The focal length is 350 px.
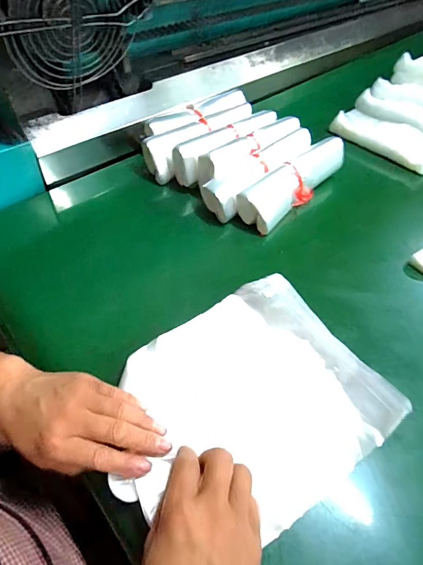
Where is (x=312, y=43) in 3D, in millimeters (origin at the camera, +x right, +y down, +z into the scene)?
(218, -520, 747)

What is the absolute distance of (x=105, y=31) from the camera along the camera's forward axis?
0.43 m

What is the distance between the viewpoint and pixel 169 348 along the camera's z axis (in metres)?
0.38

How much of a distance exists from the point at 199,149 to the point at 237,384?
1.114 ft

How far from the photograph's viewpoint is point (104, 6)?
1.345 ft

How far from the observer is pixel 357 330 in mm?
416

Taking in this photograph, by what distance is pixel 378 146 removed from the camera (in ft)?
2.06

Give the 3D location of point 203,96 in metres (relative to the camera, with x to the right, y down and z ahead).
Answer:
(-0.014, -0.333, 0.611)

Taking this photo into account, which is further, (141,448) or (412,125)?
(412,125)

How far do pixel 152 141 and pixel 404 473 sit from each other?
20.02 inches

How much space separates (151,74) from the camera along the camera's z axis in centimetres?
59.6

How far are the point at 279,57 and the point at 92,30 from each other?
43.0 centimetres

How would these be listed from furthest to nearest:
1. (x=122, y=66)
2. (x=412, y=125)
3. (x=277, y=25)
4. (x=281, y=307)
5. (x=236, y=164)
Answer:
(x=277, y=25) > (x=412, y=125) > (x=122, y=66) > (x=236, y=164) > (x=281, y=307)

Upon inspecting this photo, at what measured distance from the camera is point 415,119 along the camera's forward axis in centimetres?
64.1

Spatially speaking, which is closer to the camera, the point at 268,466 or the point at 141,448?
the point at 141,448

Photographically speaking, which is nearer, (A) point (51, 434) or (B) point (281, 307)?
(A) point (51, 434)

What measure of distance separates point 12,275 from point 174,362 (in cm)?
31.9

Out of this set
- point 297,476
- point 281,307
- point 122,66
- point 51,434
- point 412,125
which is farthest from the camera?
point 412,125

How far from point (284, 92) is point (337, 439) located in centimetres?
69.1

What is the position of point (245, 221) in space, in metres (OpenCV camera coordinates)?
(0.049, -0.089, 0.503)

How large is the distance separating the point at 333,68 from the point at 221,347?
0.76 m

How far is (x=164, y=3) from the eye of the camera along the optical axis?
1.521 ft

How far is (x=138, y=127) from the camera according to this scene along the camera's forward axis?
0.57 meters
